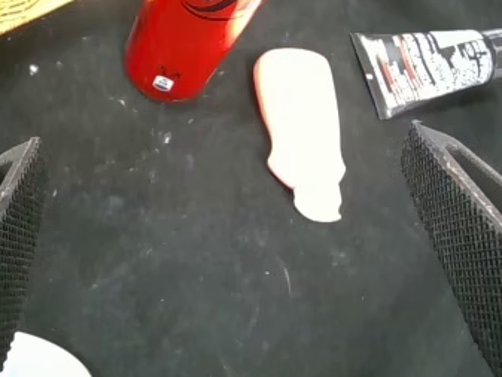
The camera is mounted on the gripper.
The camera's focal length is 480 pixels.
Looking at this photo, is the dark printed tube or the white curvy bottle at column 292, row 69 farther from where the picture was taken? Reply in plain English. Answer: Comparing the dark printed tube with the white curvy bottle at column 292, row 69, the object at greater depth is the dark printed tube.
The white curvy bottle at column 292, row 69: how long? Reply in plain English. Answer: The longest visible dimension of the white curvy bottle at column 292, row 69 is 11.6 cm.
